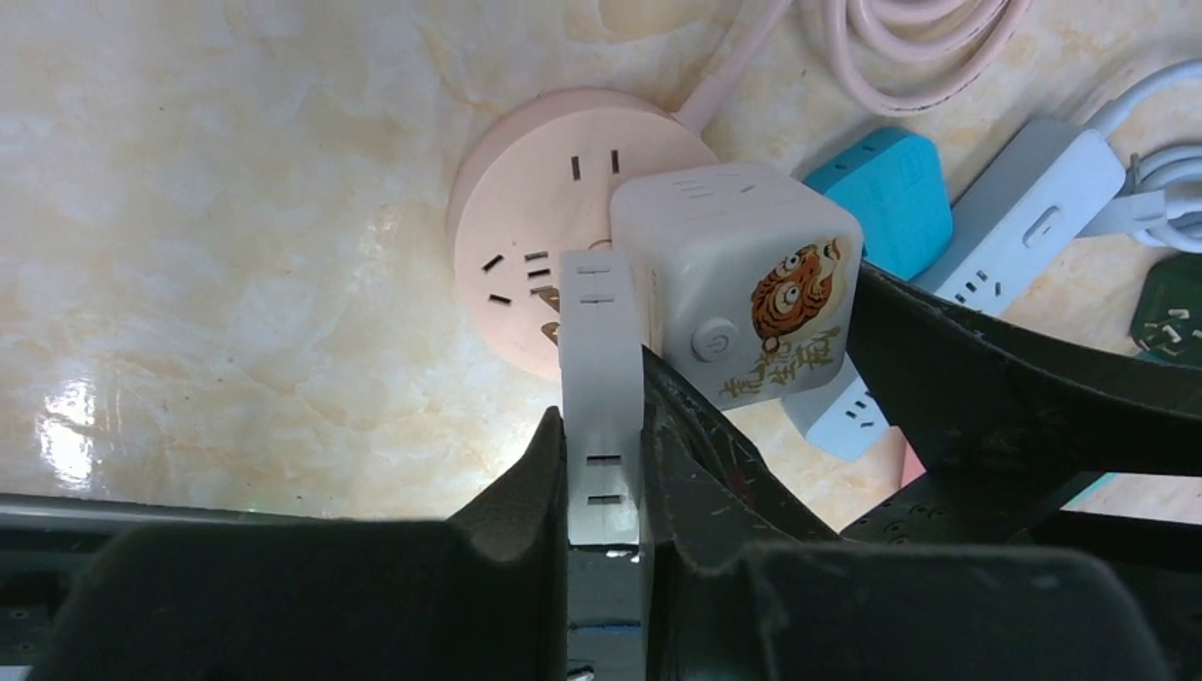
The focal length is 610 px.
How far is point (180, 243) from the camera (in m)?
0.196
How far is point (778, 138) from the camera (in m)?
0.234
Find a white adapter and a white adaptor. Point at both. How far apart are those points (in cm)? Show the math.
White adapter: pixel (740, 244), depth ≈ 15.2 cm
White adaptor: pixel (1049, 183), depth ≈ 24.7 cm
Offset in the image plane ≈ 15.2 cm
Depth offset = 24.7 − 15.2 = 9.5 cm
Total distance = √(offset in the image plane² + depth offset²) = √(15.2² + 9.5²) = 17.9 cm
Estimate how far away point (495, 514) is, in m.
0.083
